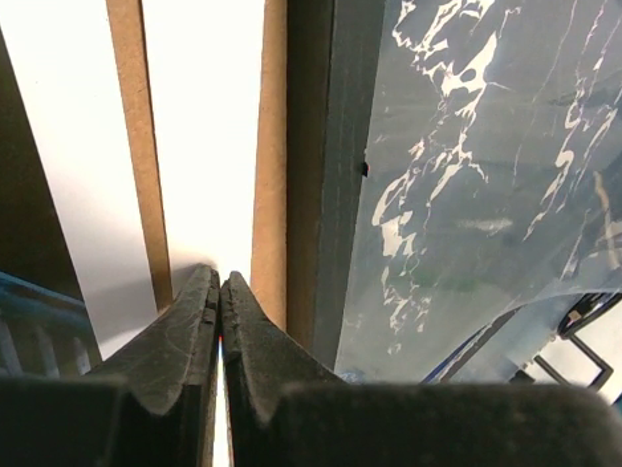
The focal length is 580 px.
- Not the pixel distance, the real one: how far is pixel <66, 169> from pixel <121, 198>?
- 1.6 centimetres
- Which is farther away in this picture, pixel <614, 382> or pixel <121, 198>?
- pixel <614, 382>
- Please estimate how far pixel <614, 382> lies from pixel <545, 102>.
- 245.1 centimetres
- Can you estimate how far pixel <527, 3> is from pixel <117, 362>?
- 17.6 centimetres
